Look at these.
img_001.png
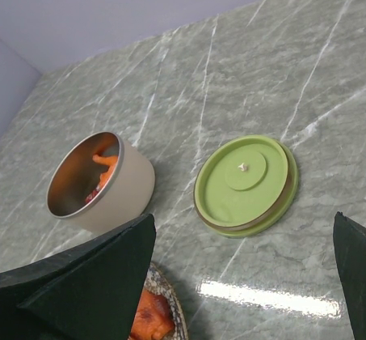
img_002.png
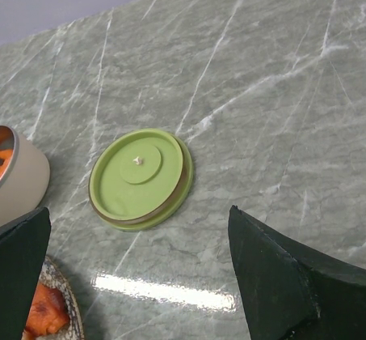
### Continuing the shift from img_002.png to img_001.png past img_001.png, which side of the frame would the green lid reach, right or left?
right

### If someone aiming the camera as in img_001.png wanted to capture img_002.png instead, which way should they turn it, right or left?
right

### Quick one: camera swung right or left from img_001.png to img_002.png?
right

